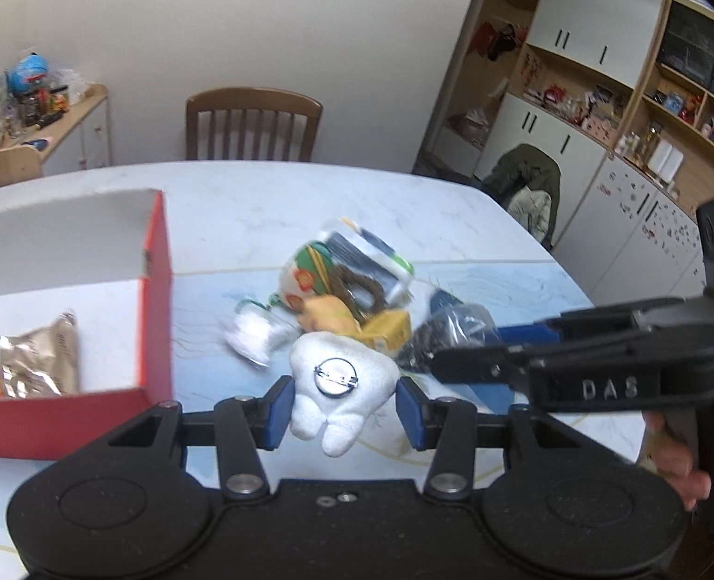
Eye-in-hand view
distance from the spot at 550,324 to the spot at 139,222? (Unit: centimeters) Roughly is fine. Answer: ~35 centimeters.
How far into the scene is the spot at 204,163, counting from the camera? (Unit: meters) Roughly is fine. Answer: ~0.54 meters.
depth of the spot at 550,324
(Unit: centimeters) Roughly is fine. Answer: ~19 centimeters.
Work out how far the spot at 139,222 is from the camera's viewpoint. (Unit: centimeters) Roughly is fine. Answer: ~28 centimeters.
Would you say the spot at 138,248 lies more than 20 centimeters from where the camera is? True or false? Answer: True.
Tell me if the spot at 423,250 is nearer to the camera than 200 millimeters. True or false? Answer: False.
